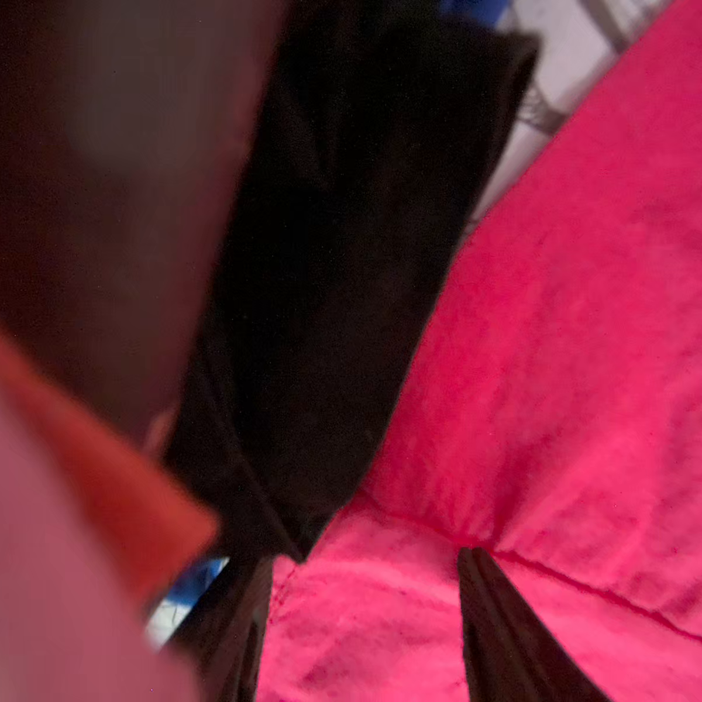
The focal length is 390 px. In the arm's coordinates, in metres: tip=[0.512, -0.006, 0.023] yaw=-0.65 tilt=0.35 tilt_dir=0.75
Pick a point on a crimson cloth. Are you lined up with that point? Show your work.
Crimson cloth: at (670, 422)
Going straight down, the gripper lands at: (367, 559)
Gap right in the picture ≈ 0.076 m
Gap up in the picture ≈ 0.032 m
Picture right, in the arm's axes = (cos(yaw), sin(yaw)) = (cos(-0.65), sin(-0.65)) = (0.796, -0.605)
Picture up, in the arm's axes = (-sin(yaw), cos(yaw)) = (0.605, 0.796)
Move = gap right · picture right + gap up · picture up = 0.076 · (0.796, -0.605) + 0.032 · (0.605, 0.796) = (0.080, -0.021) m
Goal = tip + move = (0.512, -0.006) + (0.080, -0.021) = (0.592, -0.027) m
Distance to move = √(0.080² + (-0.021)²) = 0.083 m
Lined up (within 0.02 m)? 0.083 ≥ 0.02, so no
